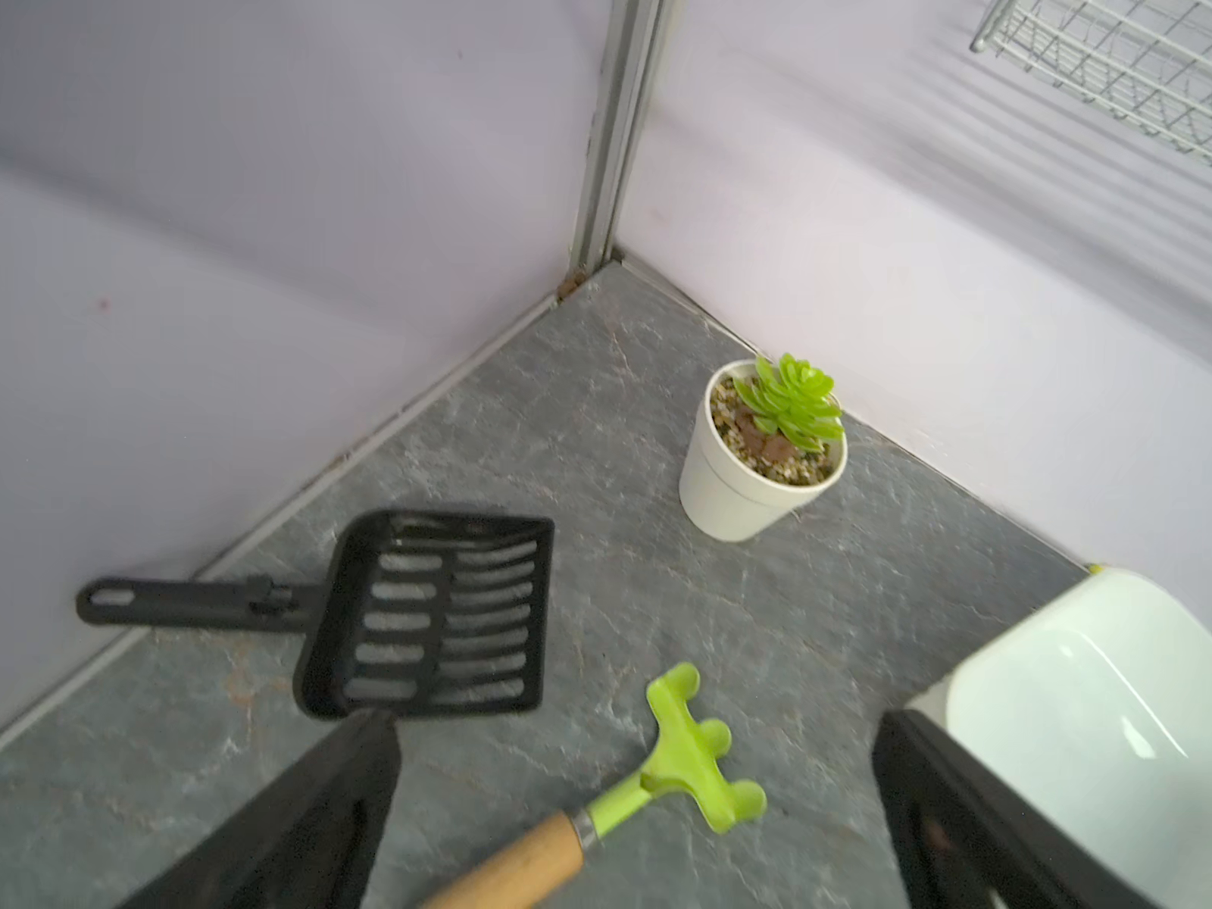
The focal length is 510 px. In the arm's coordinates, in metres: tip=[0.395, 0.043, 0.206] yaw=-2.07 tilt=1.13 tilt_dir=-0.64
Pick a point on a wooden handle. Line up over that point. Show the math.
Wooden handle: at (541, 860)
Where the gripper would land: (513, 807)
Offset right in the picture: about 0.013 m
Offset up in the picture: about -0.019 m
Picture right, in the arm's axes = (cos(yaw), sin(yaw)) = (cos(-2.07), sin(-2.07)) = (-0.479, -0.878)
Picture up, in the arm's axes = (-sin(yaw), cos(yaw)) = (0.878, -0.479)
Move = offset right * picture right + offset up * picture up = 0.013 * (-0.479, -0.878) + (-0.019) * (0.878, -0.479) = (-0.023, -0.002) m
New position = tip + move = (0.395, 0.043) + (-0.023, -0.002) = (0.372, 0.041) m
Distance to move = sqrt((-0.023)^2 + (-0.002)^2) = 0.023 m
Lined up before the move (within 0.02 m)? 0.023 >= 0.02, so no
